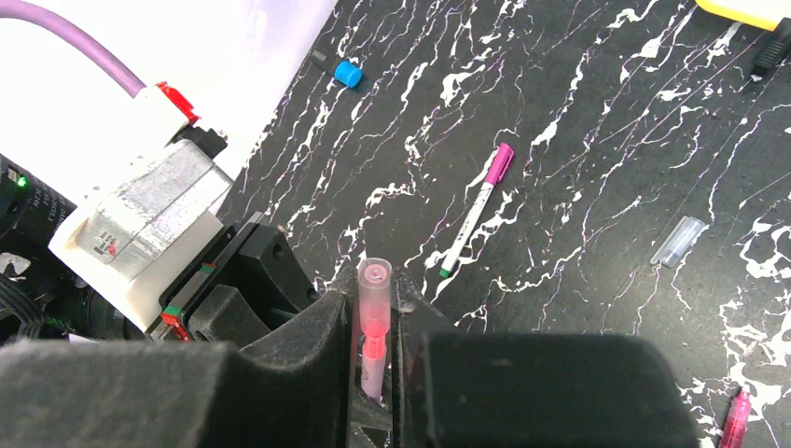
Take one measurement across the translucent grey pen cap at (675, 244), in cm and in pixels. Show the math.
Real size: about 4.1 cm
Endpoints: (661, 263), (696, 218)
Apparent size = sqrt((696 - 661)^2 + (263 - 218)^2) = 57 px
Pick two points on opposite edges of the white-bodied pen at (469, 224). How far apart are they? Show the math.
Real size: about 13.9 cm
Endpoints: (445, 276), (508, 146)
Apparent size = sqrt((508 - 445)^2 + (276 - 146)^2) = 144 px
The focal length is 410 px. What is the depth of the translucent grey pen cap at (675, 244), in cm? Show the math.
Distance from the camera = focal length * real size / apparent size = 410 * 4.1 / 57 = 29.5 cm
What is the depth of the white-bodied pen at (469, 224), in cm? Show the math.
Distance from the camera = focal length * real size / apparent size = 410 * 13.9 / 144 = 39.6 cm
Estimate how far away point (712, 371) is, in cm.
28.0
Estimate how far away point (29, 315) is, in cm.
19.1
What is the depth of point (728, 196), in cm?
29.8
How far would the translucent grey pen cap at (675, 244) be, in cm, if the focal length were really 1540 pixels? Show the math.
Distance from the camera = focal length * real size / apparent size = 1540 * 4.1 / 57 = 110.8 cm
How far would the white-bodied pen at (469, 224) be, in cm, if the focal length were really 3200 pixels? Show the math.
Distance from the camera = focal length * real size / apparent size = 3200 * 13.9 / 144 = 308.9 cm
